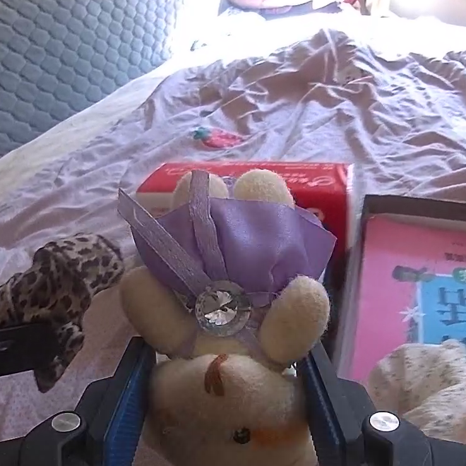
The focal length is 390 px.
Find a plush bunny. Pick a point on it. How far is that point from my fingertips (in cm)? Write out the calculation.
Where the fingertips would meet: at (232, 353), depth ≈ 12.9 cm
Plush bunny: at (228, 297), depth ≈ 10.7 cm
Forward = object depth − fingertip depth = 10.7 − 12.9 = -2.2 cm
Right of the fingertips ≈ -0.1 cm
Down from the fingertips ≈ -2.2 cm
Distance = √(forward² + right² + down²) = √((-2.2)² + (-0.1)² + (-2.2)²) = 3.1 cm
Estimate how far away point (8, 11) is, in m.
0.636
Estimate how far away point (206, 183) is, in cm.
11.5
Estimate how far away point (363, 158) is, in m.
0.471
